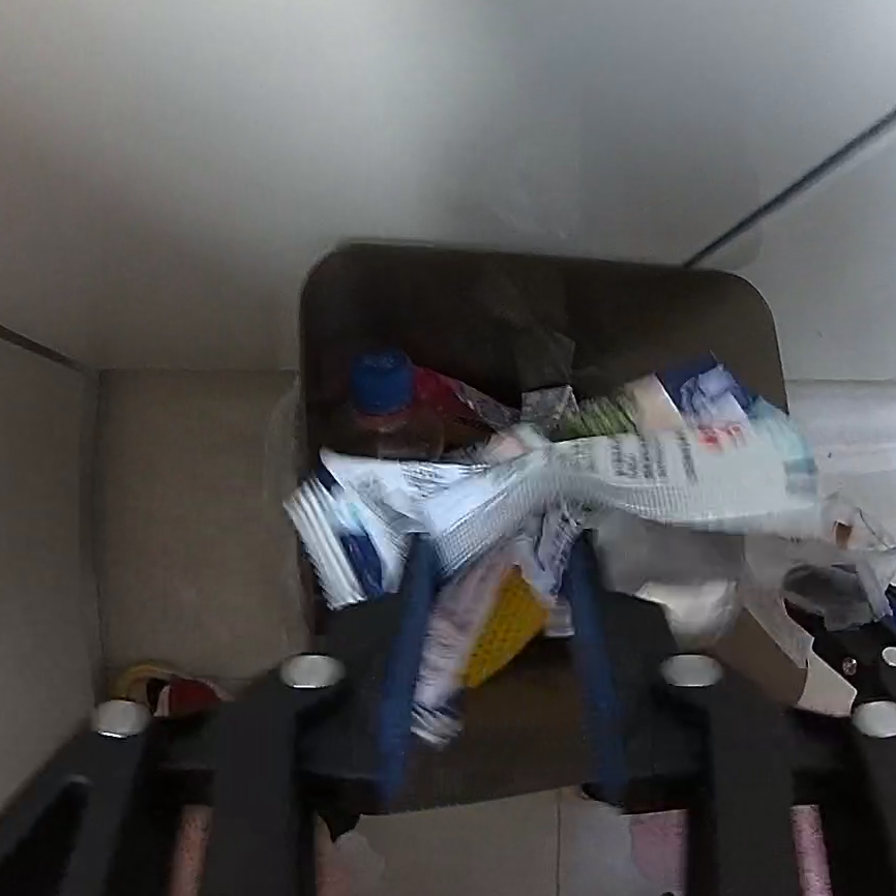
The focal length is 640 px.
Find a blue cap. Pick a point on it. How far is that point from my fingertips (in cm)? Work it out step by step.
Where the fingertips would meet: pixel (499, 557), depth ≈ 13.1 cm
Blue cap: pixel (382, 376), depth ≈ 27.3 cm
Ahead = object depth - fingertip depth = 27.3 - 13.1 = 14.2 cm
Right of the fingertips ≈ -5.1 cm
Down from the fingertips ≈ -4.1 cm
Straight-line distance = sqrt(ahead^2 + right^2 + down^2) = sqrt(14.2^2 + (-5.1)^2 + (-4.1)^2) = 15.6 cm
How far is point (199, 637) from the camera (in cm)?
48.2
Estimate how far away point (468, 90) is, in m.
0.13
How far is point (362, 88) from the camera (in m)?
0.13
